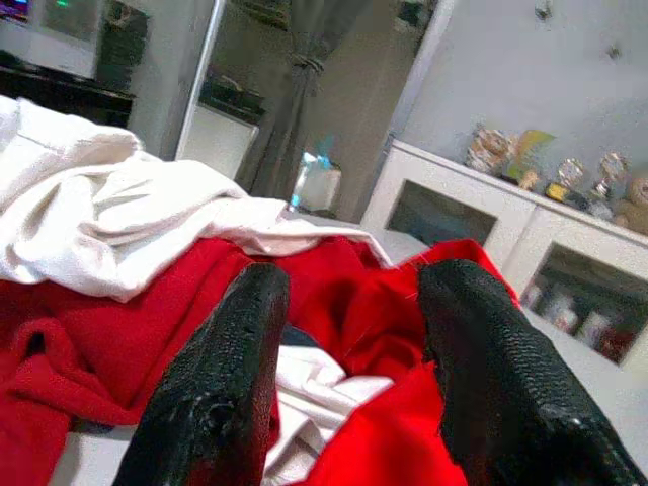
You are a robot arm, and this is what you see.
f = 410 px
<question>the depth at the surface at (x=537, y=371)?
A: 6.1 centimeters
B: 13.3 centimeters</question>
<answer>A</answer>
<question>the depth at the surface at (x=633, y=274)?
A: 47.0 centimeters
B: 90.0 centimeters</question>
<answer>B</answer>
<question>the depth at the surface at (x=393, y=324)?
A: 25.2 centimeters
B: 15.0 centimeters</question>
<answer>A</answer>
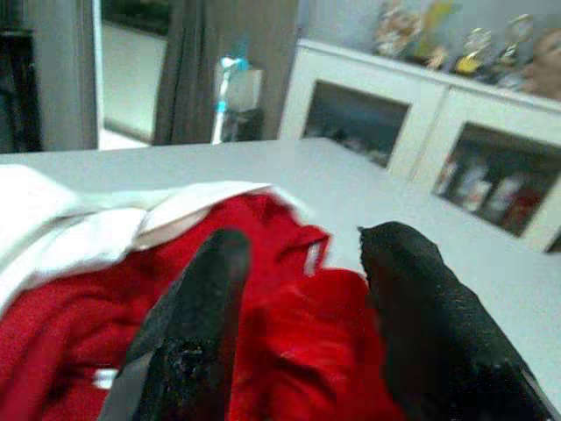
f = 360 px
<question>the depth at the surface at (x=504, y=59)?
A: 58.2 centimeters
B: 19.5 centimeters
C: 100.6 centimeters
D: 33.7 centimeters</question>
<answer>C</answer>
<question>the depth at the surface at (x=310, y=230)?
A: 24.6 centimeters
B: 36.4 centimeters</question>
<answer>B</answer>
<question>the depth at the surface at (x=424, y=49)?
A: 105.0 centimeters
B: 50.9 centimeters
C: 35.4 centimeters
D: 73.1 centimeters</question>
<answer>A</answer>
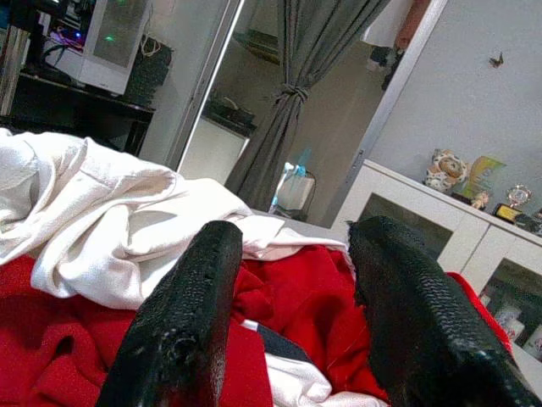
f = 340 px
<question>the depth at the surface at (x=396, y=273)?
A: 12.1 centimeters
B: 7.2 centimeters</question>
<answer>B</answer>
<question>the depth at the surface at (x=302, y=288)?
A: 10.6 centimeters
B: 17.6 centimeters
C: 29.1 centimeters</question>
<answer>C</answer>
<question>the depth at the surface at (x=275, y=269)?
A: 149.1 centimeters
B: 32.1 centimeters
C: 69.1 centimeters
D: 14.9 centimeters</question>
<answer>B</answer>
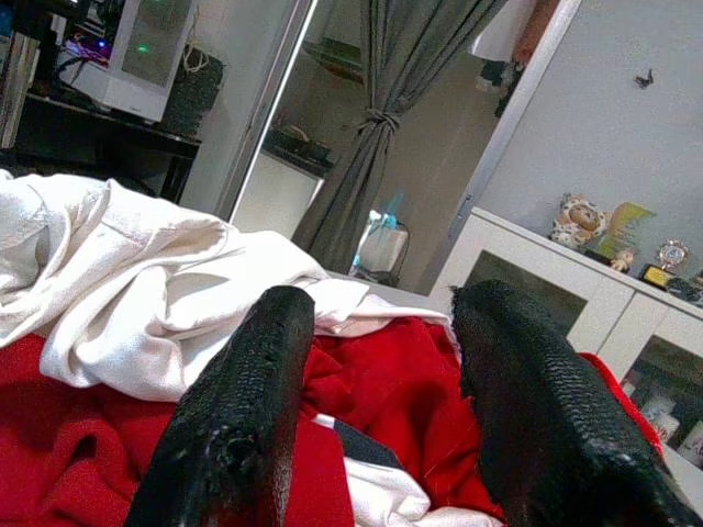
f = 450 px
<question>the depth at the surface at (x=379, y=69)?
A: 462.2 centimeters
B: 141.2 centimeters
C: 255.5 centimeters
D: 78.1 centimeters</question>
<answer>B</answer>
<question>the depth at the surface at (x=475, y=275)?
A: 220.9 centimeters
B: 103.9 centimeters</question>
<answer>B</answer>
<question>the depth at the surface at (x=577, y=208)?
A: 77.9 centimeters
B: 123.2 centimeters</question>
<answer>B</answer>
